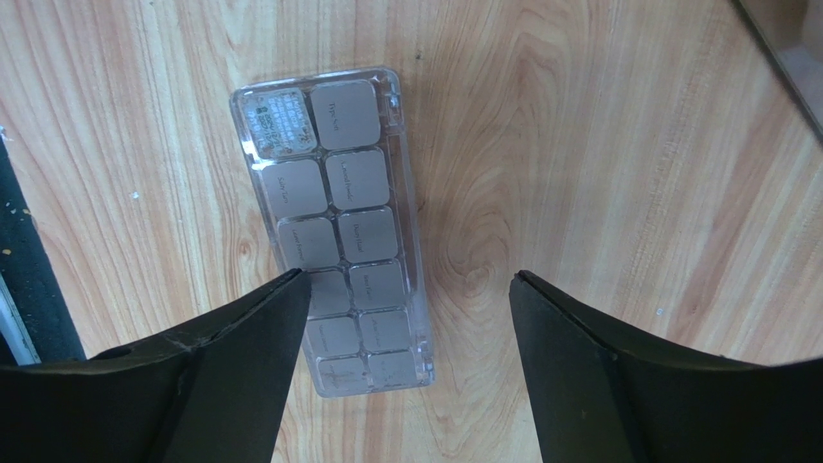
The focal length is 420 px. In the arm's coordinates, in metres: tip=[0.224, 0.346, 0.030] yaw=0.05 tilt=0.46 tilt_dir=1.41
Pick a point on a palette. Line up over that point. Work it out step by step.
Palette: at (318, 123)
Where the gripper would land: (403, 272)
Gap right in the picture ~ -0.025 m
Gap up in the picture ~ 0.055 m
Picture right, in the arm's axes = (cos(yaw), sin(yaw)) = (cos(0.05), sin(0.05)) = (0.999, 0.050)
Picture up, in the arm's axes = (-sin(yaw), cos(yaw)) = (-0.050, 0.999)
Move = gap right * picture right + gap up * picture up = -0.025 * (0.999, 0.050) + 0.055 * (-0.050, 0.999) = (-0.028, 0.054) m
New position = tip + move = (0.224, 0.346) + (-0.028, 0.054) = (0.196, 0.400) m
Distance to move = sqrt((-0.028)**2 + 0.054**2) = 0.061 m
Lined up already (within 0.02 m)? 0.061 >= 0.02, so no
